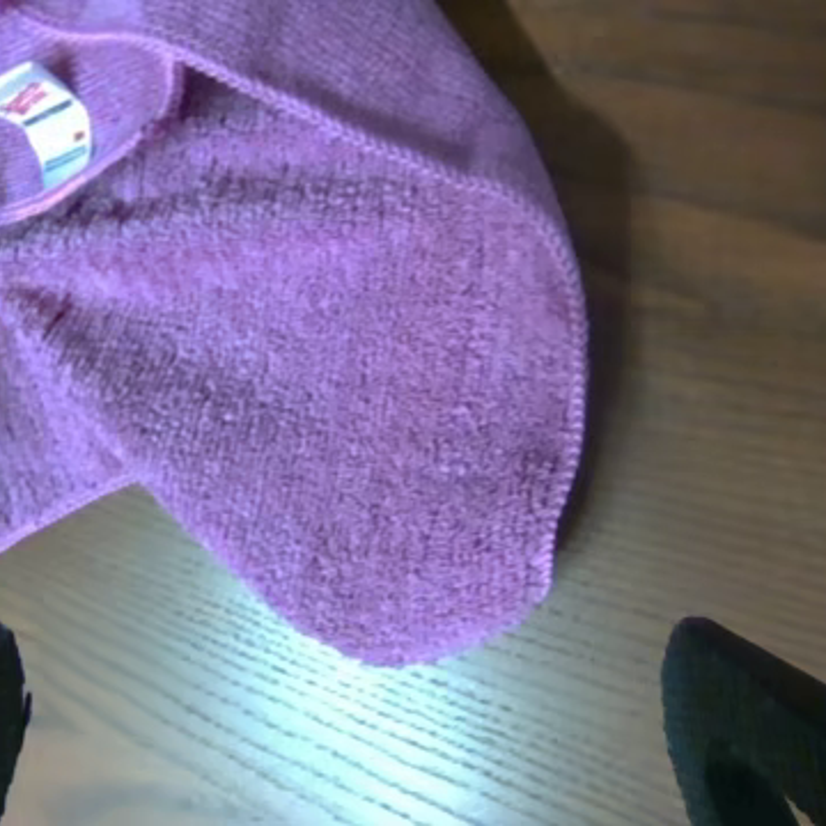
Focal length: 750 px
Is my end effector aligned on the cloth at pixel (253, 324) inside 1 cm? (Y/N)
N.
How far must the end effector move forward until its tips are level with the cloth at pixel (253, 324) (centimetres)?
13.3
